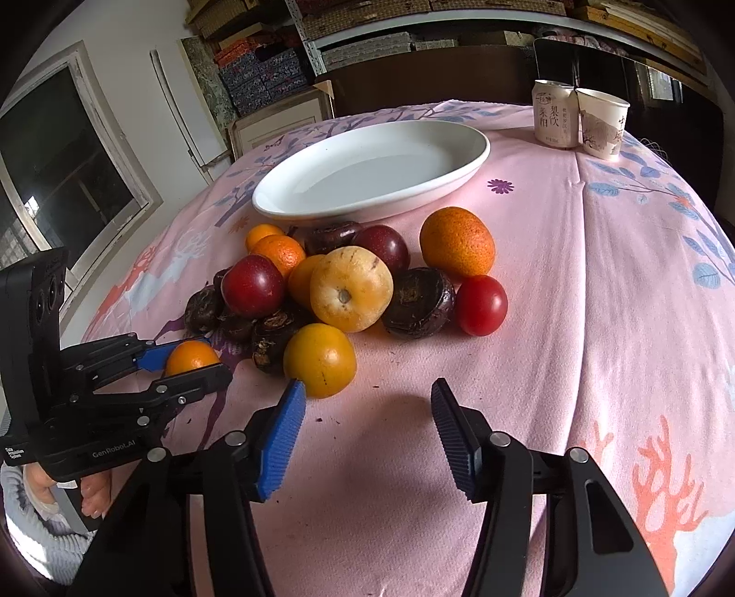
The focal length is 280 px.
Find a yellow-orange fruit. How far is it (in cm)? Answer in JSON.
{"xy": [319, 361], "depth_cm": 12.5}
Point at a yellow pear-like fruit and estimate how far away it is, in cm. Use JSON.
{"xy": [352, 290], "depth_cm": 13.2}
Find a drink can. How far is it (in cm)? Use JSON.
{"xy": [554, 115], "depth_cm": 22.6}
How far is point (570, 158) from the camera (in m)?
0.235
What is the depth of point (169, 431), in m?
0.153
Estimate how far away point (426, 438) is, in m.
0.116
